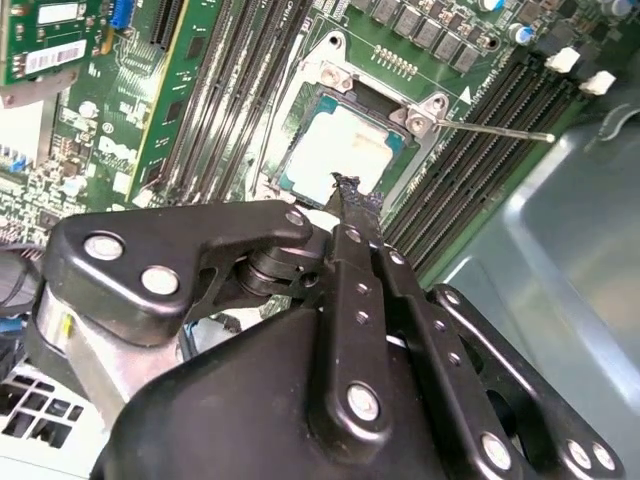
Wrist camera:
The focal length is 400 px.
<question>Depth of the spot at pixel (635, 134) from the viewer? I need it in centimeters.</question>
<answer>16.1 centimeters</answer>
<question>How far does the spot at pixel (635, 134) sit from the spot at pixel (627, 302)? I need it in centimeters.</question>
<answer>7.3 centimeters</answer>
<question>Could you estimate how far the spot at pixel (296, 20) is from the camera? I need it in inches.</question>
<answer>6.6 inches</answer>
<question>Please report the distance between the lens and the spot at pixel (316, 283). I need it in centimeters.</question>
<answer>11.1 centimeters</answer>
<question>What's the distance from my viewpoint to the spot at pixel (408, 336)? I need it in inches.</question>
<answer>3.7 inches</answer>
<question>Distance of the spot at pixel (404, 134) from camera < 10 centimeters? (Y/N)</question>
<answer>N</answer>
